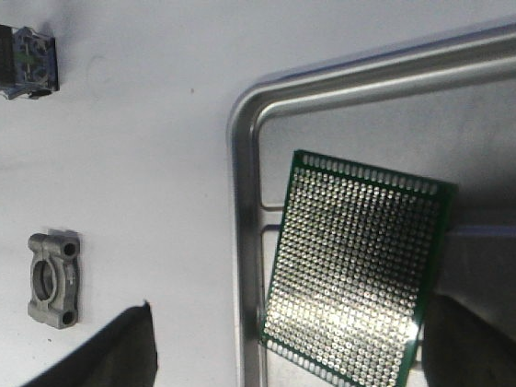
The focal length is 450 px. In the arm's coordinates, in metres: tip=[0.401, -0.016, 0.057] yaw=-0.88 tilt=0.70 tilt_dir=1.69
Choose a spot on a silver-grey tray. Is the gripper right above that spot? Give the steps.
Silver-grey tray: at (473, 111)
Going straight down, the gripper lands at: (369, 302)
Gap right in the image ≈ 0.035 m
Gap up in the image ≈ 0.059 m
Image right, in the arm's axes = (cos(yaw), sin(yaw)) = (cos(-0.88), sin(-0.88)) = (0.637, -0.771)
Image up, in the arm's axes = (-sin(yaw), cos(yaw)) = (0.771, 0.637)
Move = gap right × image right + gap up × image up = 0.035 × (0.637, -0.771) + 0.059 × (0.771, 0.637) = (0.068, 0.011) m
Target = tip + move = (0.401, -0.016) + (0.068, 0.011) = (0.469, -0.005) m
Length of the move = √(0.068² + 0.011²) = 0.069 m
Lined up (within 0.02 m)? 0.069 ≥ 0.02, so no
